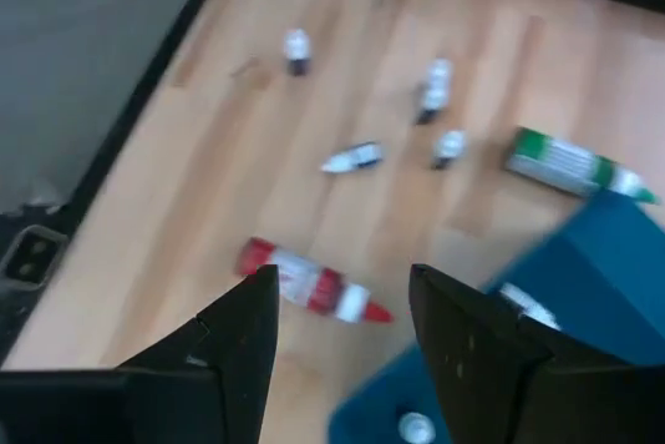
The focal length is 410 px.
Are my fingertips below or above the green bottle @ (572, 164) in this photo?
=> Below
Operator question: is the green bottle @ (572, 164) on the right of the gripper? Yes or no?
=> Yes
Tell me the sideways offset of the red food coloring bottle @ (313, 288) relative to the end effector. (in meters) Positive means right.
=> -0.012
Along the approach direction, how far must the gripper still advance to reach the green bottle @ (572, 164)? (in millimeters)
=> 213
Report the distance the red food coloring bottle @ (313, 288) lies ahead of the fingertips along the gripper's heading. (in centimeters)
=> 15.6
